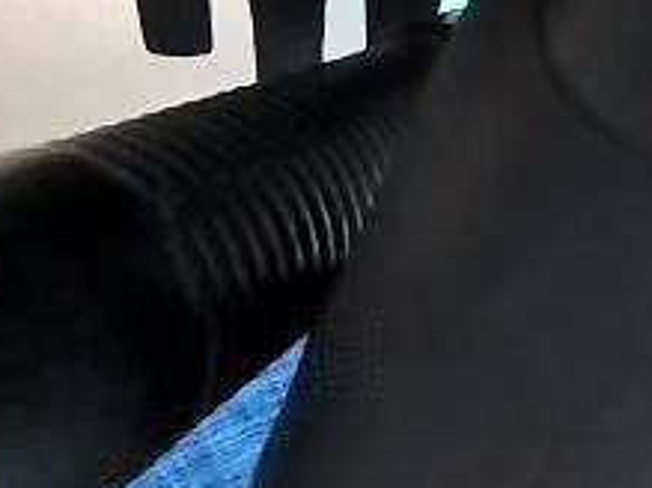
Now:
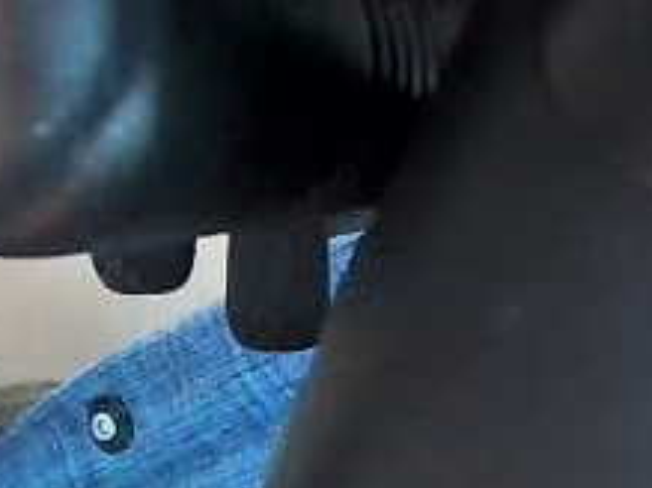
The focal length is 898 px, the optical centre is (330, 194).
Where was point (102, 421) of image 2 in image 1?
moved
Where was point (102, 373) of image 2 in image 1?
moved
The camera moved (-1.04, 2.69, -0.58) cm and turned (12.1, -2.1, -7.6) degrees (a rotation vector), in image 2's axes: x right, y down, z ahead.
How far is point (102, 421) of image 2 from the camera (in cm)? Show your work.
In image 1: it moved, so can't triangulate
Depth by eye ≈ 26.1 cm
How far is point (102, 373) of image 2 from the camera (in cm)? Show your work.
In image 1: it moved, so can't triangulate
Depth by eye ≈ 26.3 cm
